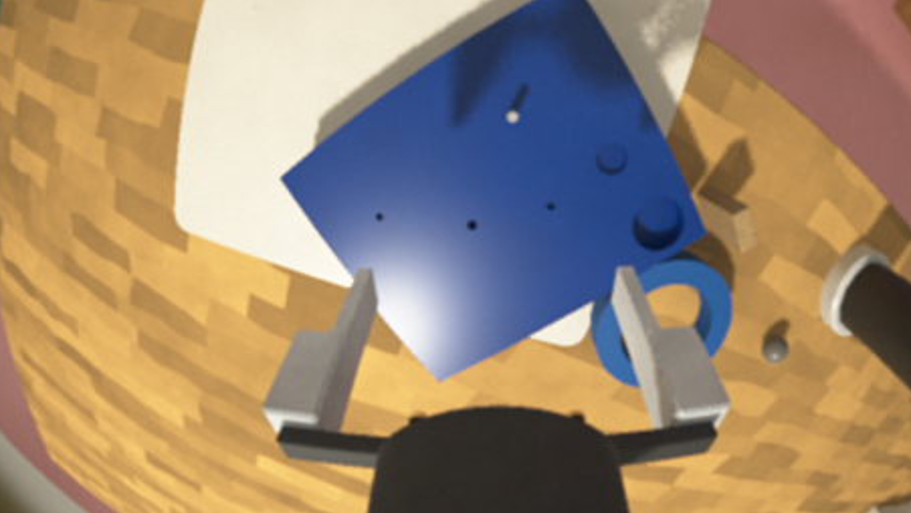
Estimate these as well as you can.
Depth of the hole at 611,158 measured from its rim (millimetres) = 4
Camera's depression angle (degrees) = 67
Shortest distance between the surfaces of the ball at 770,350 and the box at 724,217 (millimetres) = 133
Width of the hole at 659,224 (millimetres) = 35
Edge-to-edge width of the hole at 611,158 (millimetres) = 19
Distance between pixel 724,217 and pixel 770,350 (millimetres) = 162
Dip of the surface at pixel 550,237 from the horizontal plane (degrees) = 0
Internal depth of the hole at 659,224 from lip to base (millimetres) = 12
